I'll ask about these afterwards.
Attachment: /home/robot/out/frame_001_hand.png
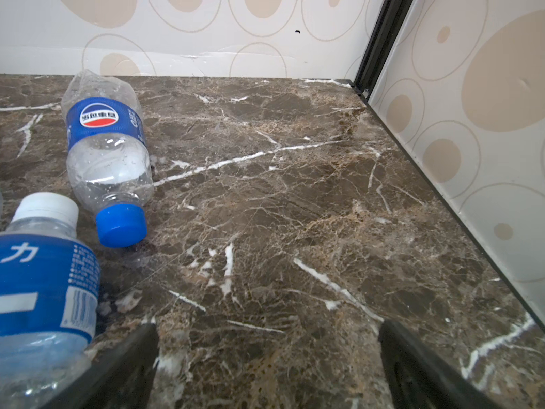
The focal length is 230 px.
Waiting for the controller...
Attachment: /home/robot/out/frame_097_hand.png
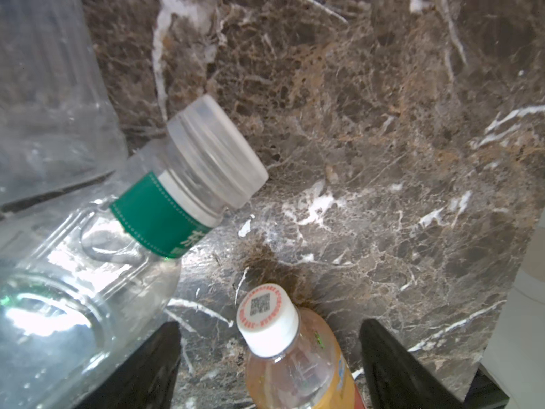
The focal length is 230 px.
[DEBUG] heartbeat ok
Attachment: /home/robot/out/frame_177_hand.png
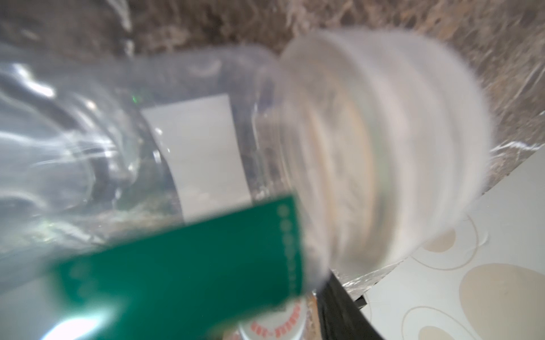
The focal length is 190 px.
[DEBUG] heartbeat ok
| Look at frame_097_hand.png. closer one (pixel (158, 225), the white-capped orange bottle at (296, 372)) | pixel (158, 225) |
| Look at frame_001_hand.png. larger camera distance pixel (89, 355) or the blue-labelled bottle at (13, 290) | pixel (89, 355) |
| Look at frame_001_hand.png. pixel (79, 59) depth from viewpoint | 0.338m |
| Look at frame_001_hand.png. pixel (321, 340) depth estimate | 0.157m |
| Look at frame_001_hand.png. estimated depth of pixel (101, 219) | 0.151m |
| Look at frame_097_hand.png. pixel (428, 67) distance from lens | 0.132m |
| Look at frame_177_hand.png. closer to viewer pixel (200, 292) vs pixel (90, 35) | pixel (90, 35) |
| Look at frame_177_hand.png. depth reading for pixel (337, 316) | 0.064m |
